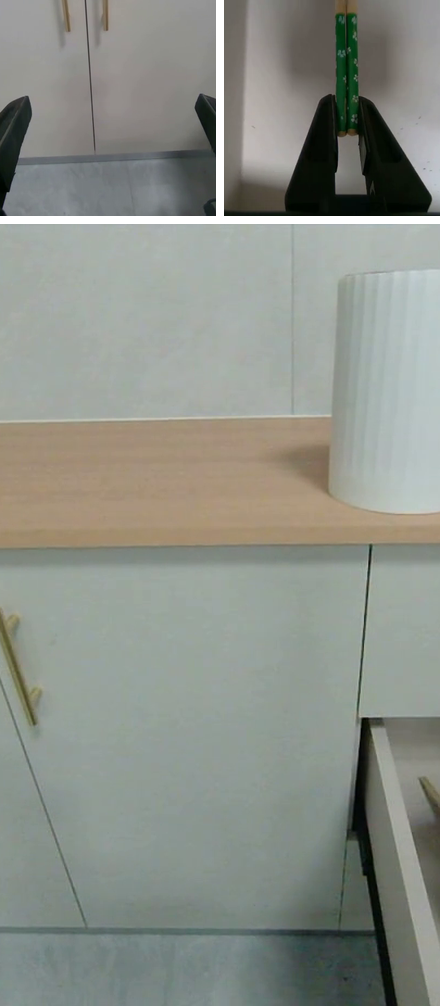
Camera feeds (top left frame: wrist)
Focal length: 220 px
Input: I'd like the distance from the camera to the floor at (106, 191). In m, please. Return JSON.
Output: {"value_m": 0.778}
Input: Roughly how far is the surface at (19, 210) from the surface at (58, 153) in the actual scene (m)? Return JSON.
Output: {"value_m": 0.228}
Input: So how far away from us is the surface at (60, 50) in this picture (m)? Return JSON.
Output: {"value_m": 0.525}
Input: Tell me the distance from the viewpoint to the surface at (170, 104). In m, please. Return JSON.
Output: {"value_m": 0.654}
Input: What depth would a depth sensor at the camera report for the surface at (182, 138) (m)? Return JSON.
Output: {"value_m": 0.751}
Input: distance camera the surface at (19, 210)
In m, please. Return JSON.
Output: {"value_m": 0.714}
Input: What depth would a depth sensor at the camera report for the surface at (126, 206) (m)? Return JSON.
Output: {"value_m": 0.736}
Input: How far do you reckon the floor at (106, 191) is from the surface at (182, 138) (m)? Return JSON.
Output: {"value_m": 0.323}
